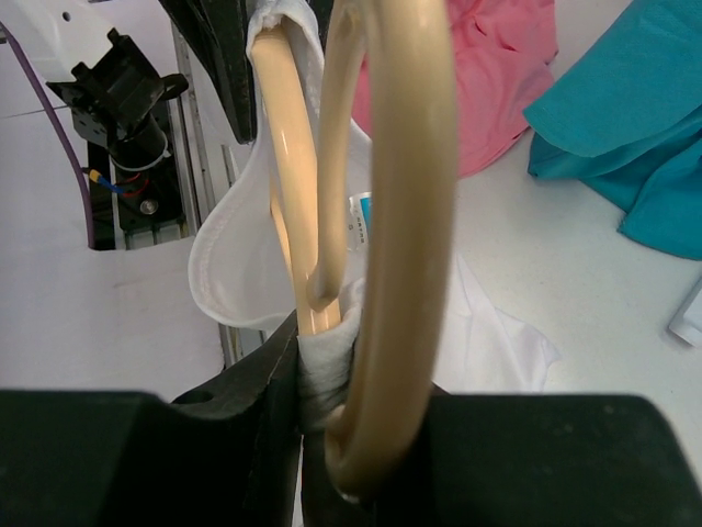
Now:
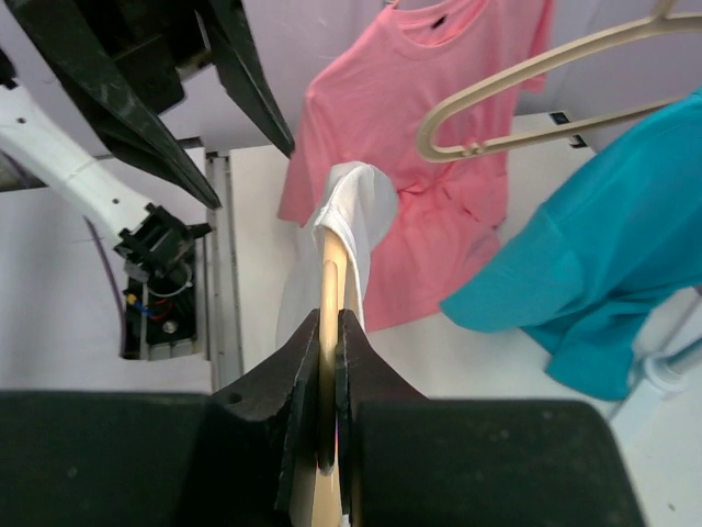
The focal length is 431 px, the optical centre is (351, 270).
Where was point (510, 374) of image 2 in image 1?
[577, 237]
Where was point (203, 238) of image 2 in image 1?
[178, 100]
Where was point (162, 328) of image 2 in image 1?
[140, 210]
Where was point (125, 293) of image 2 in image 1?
[87, 171]
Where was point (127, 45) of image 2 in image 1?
out of view
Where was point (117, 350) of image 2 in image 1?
[86, 241]
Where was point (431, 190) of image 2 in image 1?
[460, 27]
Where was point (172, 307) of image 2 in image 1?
[149, 184]
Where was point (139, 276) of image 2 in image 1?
[95, 133]
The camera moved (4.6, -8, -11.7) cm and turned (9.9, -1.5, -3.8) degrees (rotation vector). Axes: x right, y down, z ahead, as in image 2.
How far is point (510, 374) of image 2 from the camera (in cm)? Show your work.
Match in image 1: (577, 237)
Lens distortion: small
Without the rotation = (577, 237) rotated by (-9.9, 1.5, 3.8) degrees = (592, 327)
Parallax in x = 592 − 510 = 82 px
Pixels from centre = 592 − 351 = 241 px
Depth = (focal length × move right − pixels from centre × move ahead) ÷ parallax = (431 × 4.6 − 241 × (-11.7)) ÷ 82 = (1982.6 − (-2819.7)) ÷ 82 = 4802.3 ÷ 82 = 58.6 cm
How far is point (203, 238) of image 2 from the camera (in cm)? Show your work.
Match in image 1: (178, 100)
Lens distortion: small
Without the rotation = (178, 100) rotated by (-9.9, 1.5, 3.8) degrees = (208, 173)
Parallax in y = 173 − 238 = -65 px
Pixels from centre = 173 − 270 = -97 px
Depth = (focal length × move down − pixels from centre × move ahead) ÷ parallax = (431 × (-8) − (-97) × (-11.7)) ÷ (-65) = (-3448 − 1134.9) ÷ (-65) = -4582.9 ÷ (-65) = 70.5 cm
